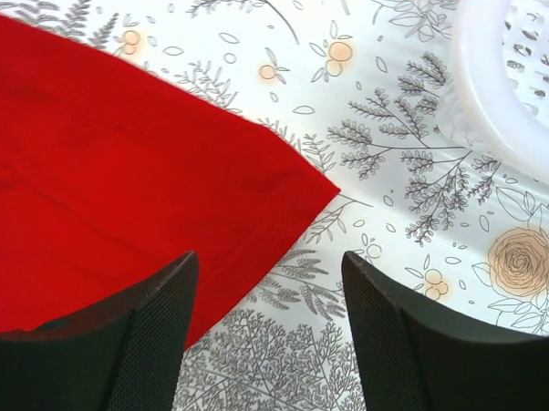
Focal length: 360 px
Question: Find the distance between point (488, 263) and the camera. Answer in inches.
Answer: Point (488, 263) sits 7.9 inches from the camera.

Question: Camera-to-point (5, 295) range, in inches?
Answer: From where the picture was taken, point (5, 295) is about 7.6 inches away.

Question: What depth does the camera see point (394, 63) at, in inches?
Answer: Looking through the camera, point (394, 63) is about 8.0 inches away.

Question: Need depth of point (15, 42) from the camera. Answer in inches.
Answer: The distance between the lens and point (15, 42) is 7.5 inches.

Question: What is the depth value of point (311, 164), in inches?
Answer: From the lens, point (311, 164) is about 7.9 inches away.

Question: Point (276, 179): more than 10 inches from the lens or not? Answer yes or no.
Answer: no

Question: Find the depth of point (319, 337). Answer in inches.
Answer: The camera is separated from point (319, 337) by 7.8 inches.

